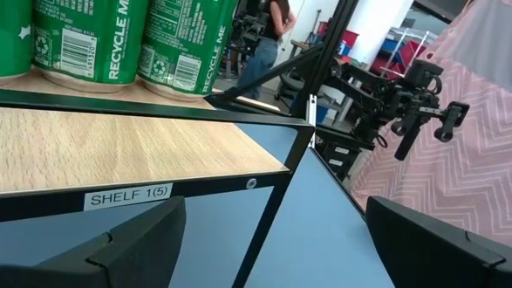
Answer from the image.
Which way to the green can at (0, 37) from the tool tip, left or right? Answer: Left
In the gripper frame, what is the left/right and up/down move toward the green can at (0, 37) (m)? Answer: Left 0.136 meters, up 0.065 meters
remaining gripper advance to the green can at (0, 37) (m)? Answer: 0.056 meters
